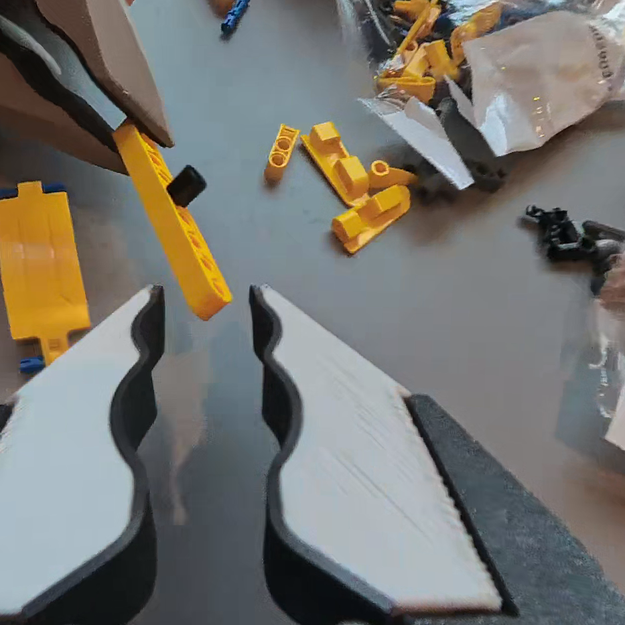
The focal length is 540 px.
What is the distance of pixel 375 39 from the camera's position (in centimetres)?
25.7

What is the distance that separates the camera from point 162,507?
0.16 metres

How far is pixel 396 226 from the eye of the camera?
226mm

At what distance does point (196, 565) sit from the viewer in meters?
0.15

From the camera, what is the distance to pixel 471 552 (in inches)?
2.86

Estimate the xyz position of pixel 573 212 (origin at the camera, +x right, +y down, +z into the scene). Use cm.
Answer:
(10.4, -4.1, 25.6)

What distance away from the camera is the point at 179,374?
0.17 m

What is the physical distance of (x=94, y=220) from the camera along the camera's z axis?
0.19 metres

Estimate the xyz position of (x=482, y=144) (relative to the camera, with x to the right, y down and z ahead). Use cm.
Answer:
(6.8, -7.1, 25.8)

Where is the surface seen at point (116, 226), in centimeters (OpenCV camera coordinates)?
(-7.4, -3.1, 18.9)

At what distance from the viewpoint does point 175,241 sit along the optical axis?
0.13m

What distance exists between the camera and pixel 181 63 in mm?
229
